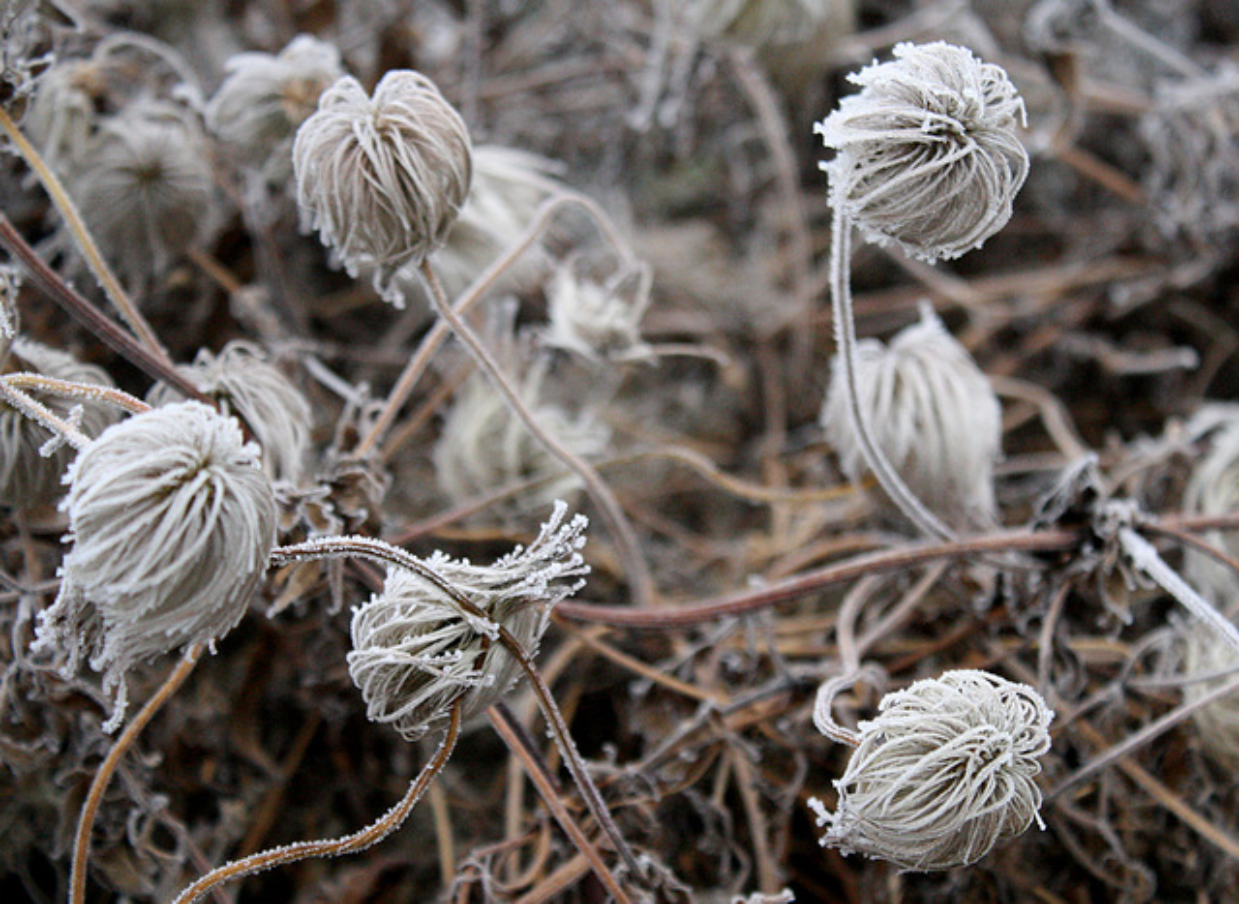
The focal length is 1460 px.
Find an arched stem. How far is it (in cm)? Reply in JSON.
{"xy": [504, 637], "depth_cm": 20.9}
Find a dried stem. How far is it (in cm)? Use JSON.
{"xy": [556, 448], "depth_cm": 26.0}
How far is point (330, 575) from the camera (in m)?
0.236
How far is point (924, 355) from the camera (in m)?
0.278
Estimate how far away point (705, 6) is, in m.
0.339
